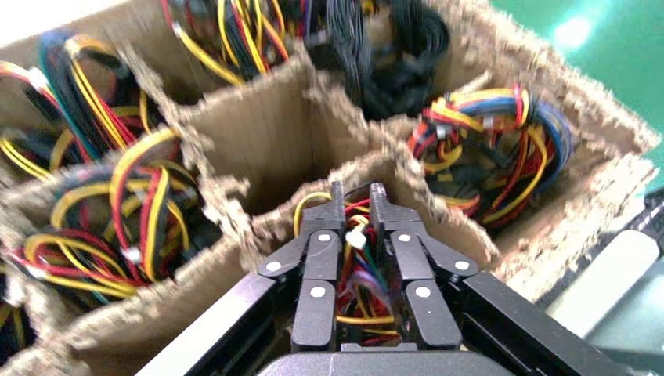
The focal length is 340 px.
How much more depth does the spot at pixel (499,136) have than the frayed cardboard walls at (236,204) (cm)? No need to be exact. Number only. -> 4
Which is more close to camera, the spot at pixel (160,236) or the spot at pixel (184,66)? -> spot at pixel (160,236)
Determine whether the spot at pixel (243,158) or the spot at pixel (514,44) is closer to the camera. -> spot at pixel (514,44)
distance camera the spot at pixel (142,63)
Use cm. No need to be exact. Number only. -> 21
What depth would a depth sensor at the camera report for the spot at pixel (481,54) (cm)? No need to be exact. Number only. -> 22
